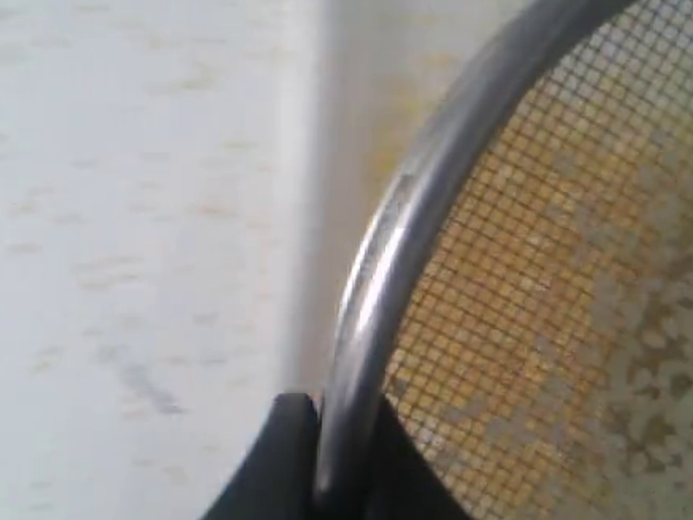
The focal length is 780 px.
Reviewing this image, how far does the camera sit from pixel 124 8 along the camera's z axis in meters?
0.17

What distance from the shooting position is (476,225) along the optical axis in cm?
17.7

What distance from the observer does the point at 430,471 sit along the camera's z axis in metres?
0.09

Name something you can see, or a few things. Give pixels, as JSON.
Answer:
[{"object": "mesh", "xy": [608, 297]}]

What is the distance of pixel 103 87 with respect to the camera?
0.556ft

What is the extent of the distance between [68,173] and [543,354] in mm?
115

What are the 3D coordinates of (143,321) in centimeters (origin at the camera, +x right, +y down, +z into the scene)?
(-4.6, 1.4, 17.7)

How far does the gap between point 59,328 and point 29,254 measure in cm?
1.8

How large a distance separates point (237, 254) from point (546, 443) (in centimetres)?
8.4

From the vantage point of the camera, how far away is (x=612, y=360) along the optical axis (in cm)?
18.5

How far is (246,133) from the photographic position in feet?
0.57

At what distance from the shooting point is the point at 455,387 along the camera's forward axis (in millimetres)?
181

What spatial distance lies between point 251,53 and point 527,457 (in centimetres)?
11.2

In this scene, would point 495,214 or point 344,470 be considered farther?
point 495,214

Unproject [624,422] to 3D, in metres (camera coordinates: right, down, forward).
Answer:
(0.065, 0.038, 0.187)

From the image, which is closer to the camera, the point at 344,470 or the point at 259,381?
the point at 344,470

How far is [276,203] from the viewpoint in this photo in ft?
0.58
